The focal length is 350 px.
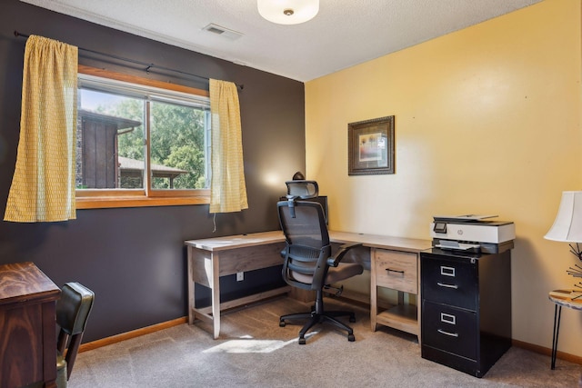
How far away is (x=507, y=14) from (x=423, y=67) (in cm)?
69

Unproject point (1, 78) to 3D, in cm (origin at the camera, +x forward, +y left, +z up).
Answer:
(225, 187, 75)

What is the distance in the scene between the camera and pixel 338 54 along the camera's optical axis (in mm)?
3264

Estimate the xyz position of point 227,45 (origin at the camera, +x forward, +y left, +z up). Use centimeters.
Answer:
(306, 56, 130)

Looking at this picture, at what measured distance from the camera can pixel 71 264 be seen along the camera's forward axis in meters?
2.50

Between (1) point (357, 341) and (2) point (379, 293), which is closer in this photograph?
(1) point (357, 341)

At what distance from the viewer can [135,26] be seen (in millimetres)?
2695

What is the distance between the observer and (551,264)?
238 cm

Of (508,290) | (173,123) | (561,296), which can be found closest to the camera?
(561,296)

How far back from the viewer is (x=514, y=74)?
253 centimetres

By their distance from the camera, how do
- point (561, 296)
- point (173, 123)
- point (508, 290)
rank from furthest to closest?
point (173, 123), point (508, 290), point (561, 296)

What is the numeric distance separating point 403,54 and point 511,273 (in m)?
2.05

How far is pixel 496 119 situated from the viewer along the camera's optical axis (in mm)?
2629

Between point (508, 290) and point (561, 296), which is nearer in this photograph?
point (561, 296)

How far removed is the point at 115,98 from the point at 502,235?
3010mm

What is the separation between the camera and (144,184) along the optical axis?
2930 millimetres

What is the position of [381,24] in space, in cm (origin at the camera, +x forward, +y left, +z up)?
(268, -70, 130)

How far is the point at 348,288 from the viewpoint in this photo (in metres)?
3.68

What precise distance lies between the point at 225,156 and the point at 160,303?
54.7 inches

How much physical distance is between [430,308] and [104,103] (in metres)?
2.85

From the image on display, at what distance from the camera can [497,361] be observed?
2324 millimetres

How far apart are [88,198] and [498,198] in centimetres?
309

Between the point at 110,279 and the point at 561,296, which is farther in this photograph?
the point at 110,279
